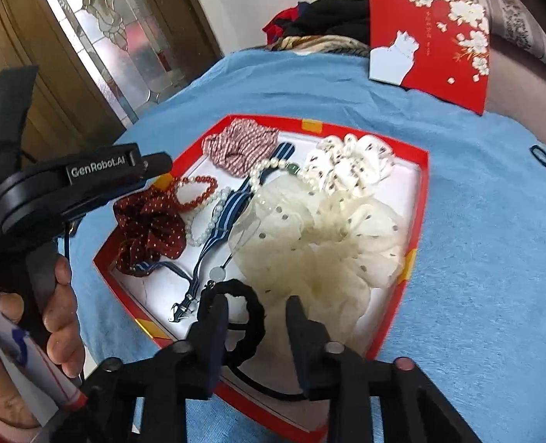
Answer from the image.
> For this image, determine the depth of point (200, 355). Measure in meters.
0.074 m.
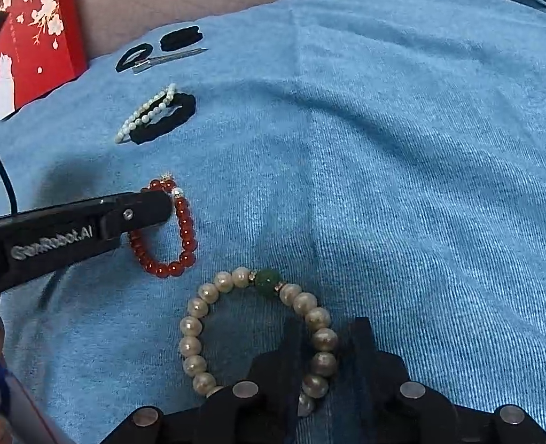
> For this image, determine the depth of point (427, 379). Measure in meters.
0.098 m.
